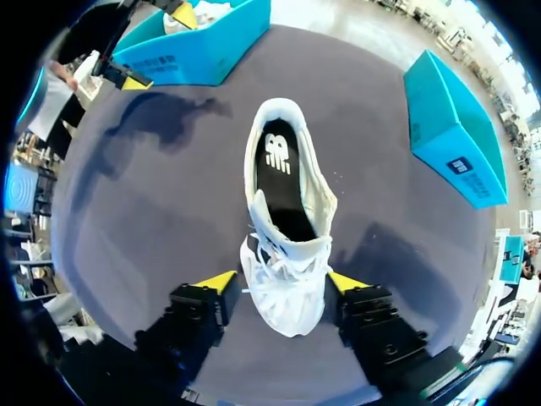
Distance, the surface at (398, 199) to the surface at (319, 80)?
Roughly 27.7 cm
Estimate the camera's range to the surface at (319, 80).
Roughly 28.9 cm
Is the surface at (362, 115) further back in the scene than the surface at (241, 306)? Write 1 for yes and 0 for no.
1
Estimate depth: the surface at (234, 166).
Roughly 25.8 cm
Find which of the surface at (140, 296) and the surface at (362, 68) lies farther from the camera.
The surface at (362, 68)
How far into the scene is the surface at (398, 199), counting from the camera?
Roughly 27.3 cm
